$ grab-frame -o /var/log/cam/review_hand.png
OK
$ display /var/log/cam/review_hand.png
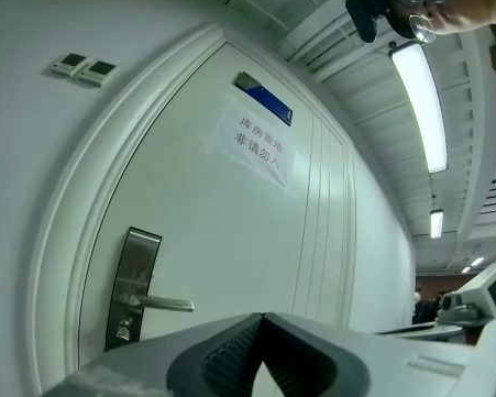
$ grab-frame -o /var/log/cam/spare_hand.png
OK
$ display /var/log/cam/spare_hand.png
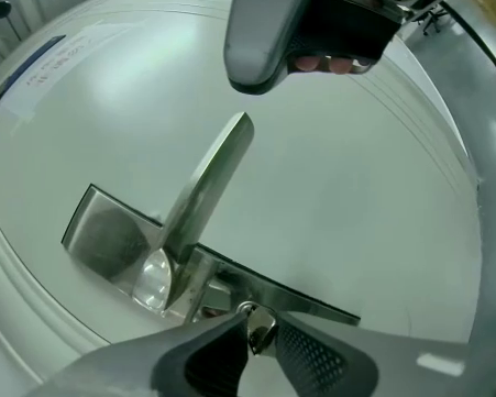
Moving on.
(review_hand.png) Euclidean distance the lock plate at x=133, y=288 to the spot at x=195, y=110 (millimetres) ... 499
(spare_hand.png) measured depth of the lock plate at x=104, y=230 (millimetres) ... 122
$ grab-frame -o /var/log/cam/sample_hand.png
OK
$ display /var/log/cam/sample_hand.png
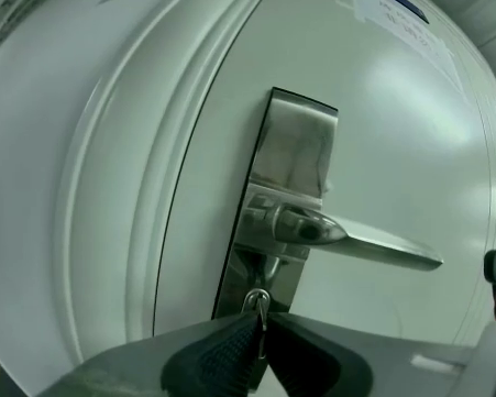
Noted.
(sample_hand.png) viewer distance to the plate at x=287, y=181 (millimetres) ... 138
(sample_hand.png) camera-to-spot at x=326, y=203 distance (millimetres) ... 145
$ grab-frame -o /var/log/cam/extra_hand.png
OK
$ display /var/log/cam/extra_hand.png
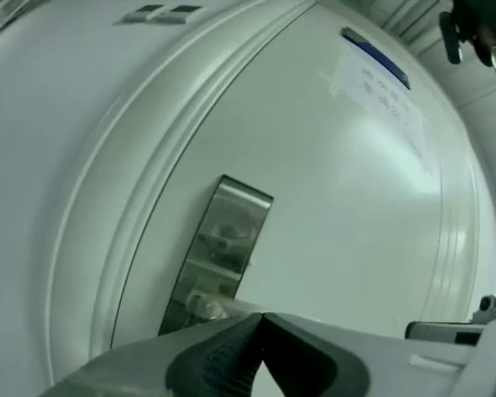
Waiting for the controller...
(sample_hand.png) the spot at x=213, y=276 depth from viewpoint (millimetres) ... 128
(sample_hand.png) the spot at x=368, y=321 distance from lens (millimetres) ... 131
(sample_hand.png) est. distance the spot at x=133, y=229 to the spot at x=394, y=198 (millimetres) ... 267
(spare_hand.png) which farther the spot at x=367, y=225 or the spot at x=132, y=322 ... spot at x=367, y=225
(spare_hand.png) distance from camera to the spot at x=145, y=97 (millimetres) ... 181
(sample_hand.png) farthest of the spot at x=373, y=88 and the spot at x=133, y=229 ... spot at x=373, y=88
